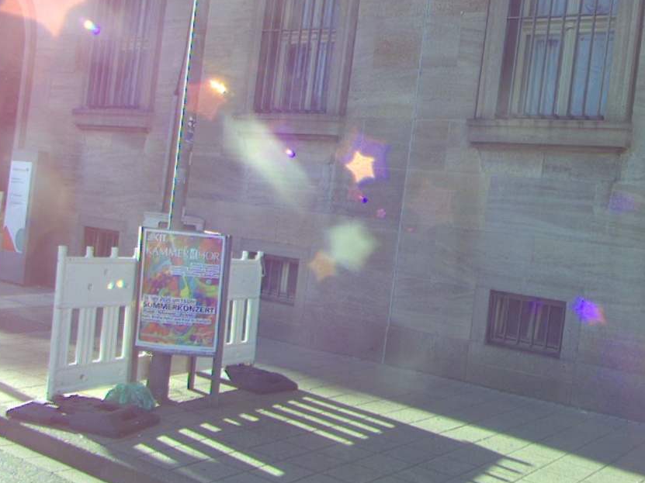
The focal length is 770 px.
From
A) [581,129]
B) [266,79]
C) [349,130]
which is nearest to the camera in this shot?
[581,129]

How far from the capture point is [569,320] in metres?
6.94

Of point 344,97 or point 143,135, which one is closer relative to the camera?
point 344,97

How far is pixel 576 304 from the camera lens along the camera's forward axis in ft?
22.7

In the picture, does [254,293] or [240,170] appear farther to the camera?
[240,170]

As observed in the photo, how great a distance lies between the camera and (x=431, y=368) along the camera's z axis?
785 centimetres

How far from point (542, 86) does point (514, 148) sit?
2.50ft

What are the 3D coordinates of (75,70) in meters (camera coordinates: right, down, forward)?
(-3.63, -2.46, 12.22)

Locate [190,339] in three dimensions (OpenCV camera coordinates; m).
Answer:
(-0.95, 0.70, 5.86)

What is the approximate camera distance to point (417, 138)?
26.8ft

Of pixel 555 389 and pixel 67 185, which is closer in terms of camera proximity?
pixel 555 389

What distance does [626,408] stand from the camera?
651 cm

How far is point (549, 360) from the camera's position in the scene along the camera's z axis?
703cm

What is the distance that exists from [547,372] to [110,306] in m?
3.90

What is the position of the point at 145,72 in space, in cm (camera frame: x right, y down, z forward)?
(-238, -224, 1109)

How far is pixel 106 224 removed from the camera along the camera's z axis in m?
11.5

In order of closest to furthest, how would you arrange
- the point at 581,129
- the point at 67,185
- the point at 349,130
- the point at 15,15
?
1. the point at 581,129
2. the point at 349,130
3. the point at 67,185
4. the point at 15,15

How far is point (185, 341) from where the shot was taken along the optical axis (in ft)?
19.4

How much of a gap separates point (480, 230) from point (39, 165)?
723 cm

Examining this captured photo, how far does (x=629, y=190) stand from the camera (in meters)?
6.66

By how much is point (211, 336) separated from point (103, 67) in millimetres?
6950

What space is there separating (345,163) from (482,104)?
1836 mm

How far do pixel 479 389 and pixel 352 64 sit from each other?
12.6 feet
